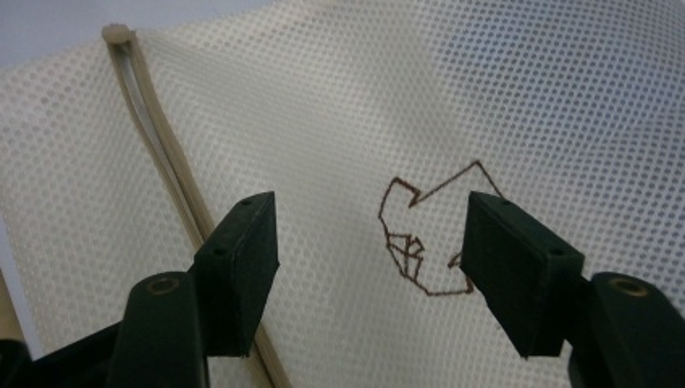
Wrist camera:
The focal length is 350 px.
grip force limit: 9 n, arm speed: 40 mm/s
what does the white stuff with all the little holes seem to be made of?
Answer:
white mesh fabric
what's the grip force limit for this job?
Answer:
9 n
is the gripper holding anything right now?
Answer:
no, the jaws are open and there's nothing gripped between them.
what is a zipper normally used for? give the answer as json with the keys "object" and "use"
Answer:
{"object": "zipper", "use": "opening and closing a bag or piece of fabric"}
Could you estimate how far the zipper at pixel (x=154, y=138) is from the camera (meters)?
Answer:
0.153
